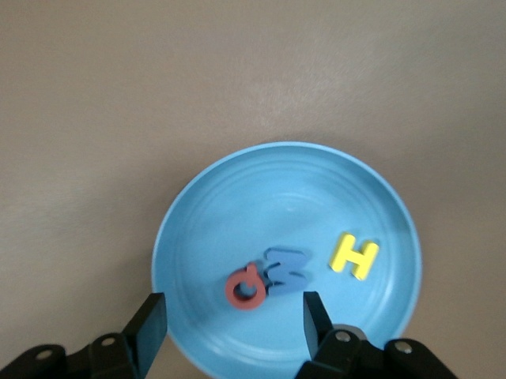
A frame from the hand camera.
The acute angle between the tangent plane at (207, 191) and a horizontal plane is 27°.
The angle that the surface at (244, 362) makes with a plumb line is 62°.
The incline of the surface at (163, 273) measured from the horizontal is 39°.
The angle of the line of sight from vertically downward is 8°.
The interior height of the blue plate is 0.7 inches.
